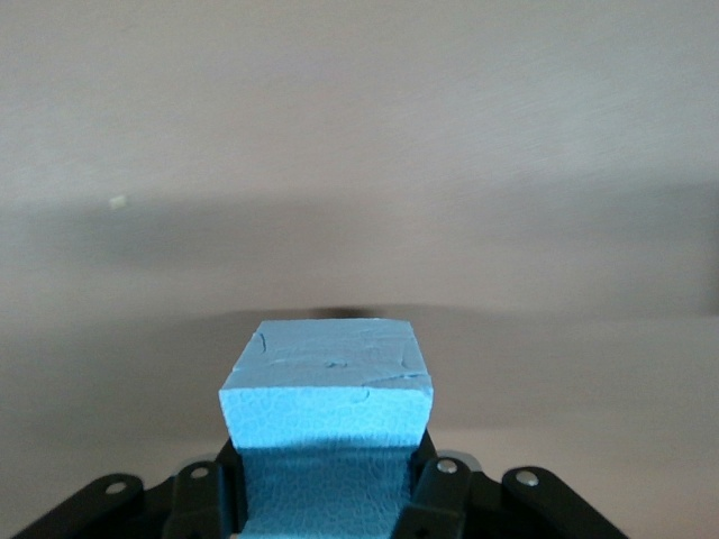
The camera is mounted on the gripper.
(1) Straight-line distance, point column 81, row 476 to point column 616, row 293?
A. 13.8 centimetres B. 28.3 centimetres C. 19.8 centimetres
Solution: B
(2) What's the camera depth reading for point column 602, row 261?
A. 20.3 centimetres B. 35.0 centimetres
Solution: A
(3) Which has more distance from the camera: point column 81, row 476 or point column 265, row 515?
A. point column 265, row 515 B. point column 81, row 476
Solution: B
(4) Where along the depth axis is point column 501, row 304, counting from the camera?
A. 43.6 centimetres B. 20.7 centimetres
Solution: B
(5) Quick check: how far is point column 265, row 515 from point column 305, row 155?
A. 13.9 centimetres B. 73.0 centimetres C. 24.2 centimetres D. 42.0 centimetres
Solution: A
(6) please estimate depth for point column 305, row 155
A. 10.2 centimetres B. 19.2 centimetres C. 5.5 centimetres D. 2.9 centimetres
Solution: B
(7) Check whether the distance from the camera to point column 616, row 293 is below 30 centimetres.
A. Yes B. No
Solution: A
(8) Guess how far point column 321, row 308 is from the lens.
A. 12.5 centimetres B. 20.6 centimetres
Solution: B
